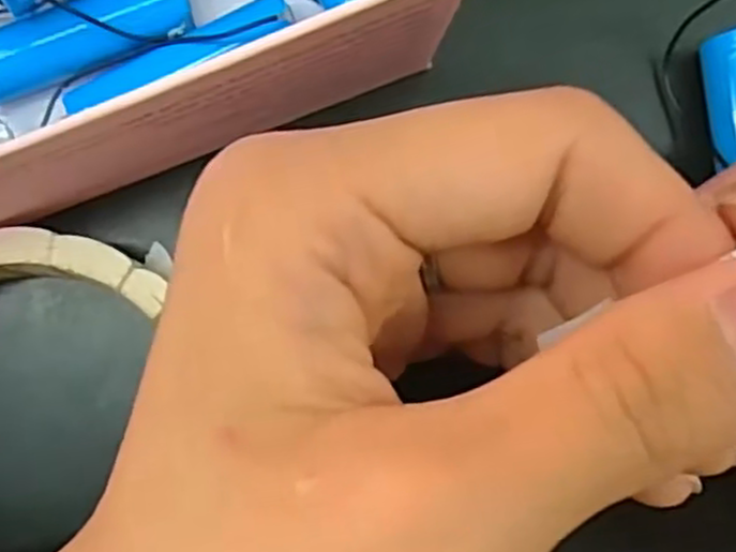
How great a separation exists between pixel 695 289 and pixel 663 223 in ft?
0.039

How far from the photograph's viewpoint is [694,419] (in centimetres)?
8.6

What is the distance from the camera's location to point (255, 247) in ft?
0.296

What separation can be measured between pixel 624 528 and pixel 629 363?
0.355 ft

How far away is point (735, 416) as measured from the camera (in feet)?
0.290

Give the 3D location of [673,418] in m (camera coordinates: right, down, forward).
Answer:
(0.031, 0.015, 0.085)

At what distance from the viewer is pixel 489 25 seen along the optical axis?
0.188m

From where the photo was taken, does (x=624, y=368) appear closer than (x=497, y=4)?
Yes

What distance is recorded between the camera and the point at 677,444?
8.6cm

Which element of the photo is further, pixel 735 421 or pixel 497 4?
pixel 497 4

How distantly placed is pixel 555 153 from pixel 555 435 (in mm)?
35

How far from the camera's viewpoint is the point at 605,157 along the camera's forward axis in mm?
99

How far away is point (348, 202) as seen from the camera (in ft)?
0.307

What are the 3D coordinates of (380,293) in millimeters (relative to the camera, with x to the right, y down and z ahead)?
(1, 2, 99)

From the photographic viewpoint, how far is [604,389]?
0.084 meters

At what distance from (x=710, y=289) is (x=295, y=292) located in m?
0.044

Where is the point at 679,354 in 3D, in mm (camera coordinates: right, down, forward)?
(32, 8, 86)

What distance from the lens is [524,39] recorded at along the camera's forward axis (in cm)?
18.8
